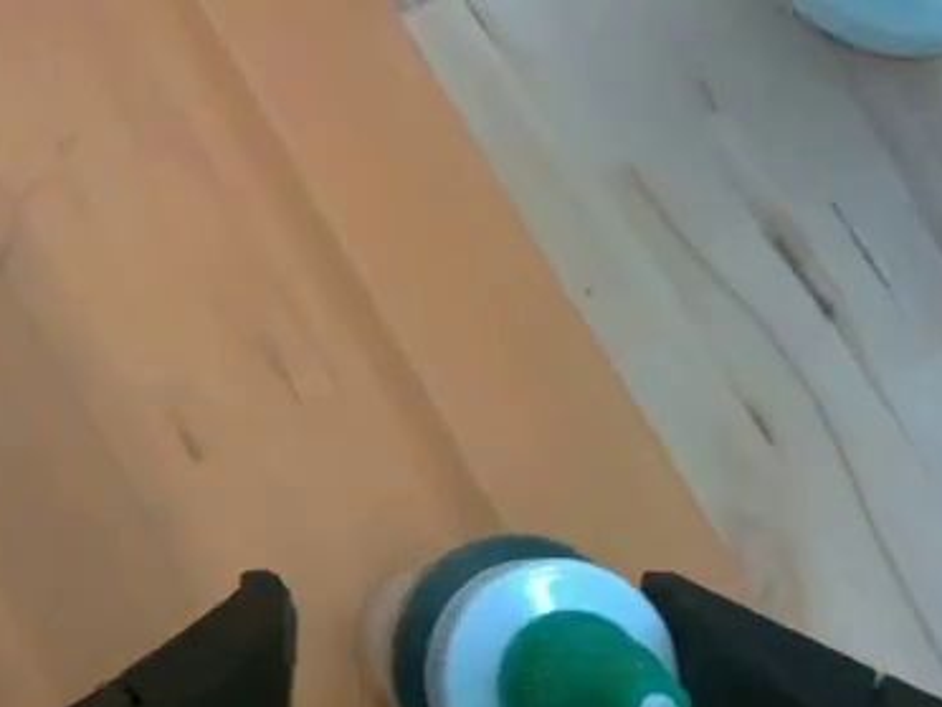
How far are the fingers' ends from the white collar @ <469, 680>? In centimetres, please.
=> Roughly 2.1 centimetres.
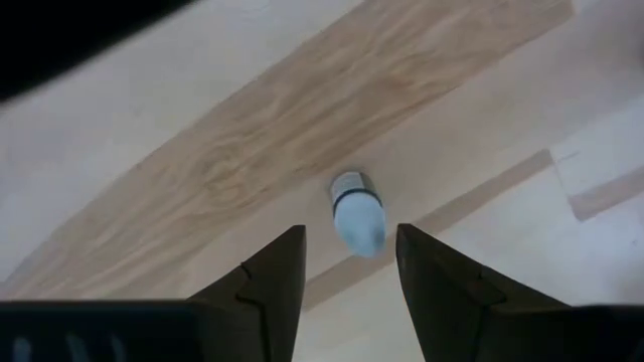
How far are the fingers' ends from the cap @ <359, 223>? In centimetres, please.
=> Roughly 1.1 centimetres.
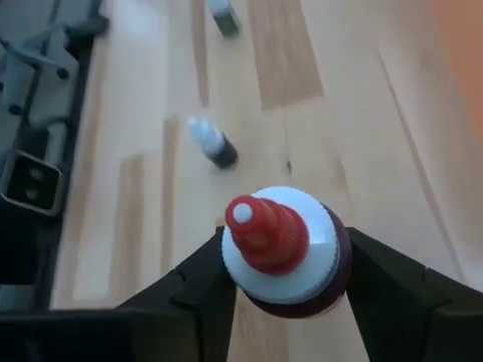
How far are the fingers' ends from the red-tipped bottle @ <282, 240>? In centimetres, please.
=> Roughly 3.8 centimetres.
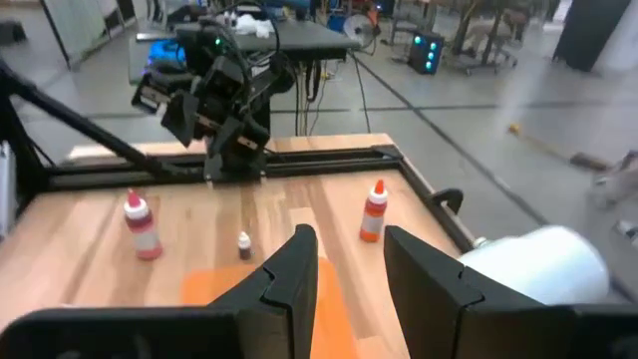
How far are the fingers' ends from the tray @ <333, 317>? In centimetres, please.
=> Roughly 35.2 centimetres.
